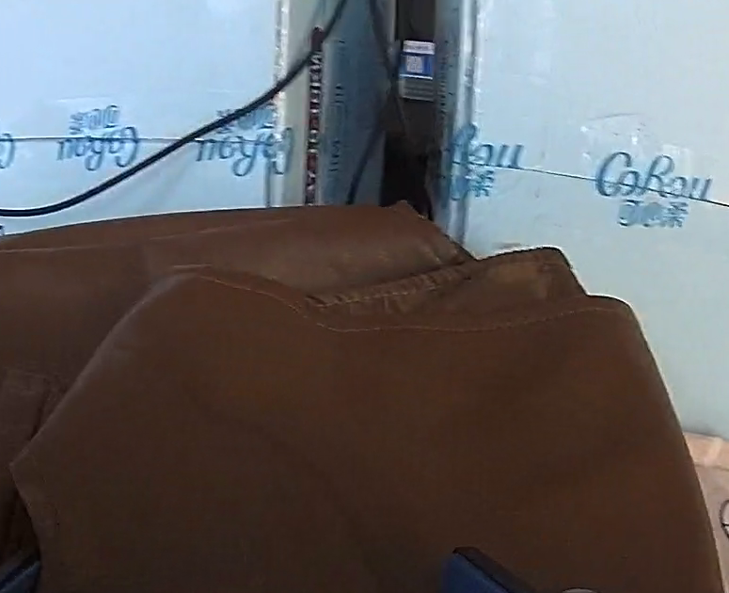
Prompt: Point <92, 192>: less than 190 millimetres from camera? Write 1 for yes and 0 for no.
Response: 0

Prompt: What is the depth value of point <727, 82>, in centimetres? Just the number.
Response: 23.8

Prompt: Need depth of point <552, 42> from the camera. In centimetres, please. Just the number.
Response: 23.7

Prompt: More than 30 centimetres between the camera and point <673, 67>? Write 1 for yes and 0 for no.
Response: 0

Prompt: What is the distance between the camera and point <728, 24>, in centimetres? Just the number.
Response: 23.2

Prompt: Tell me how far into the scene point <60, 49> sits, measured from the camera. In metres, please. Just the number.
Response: 0.301

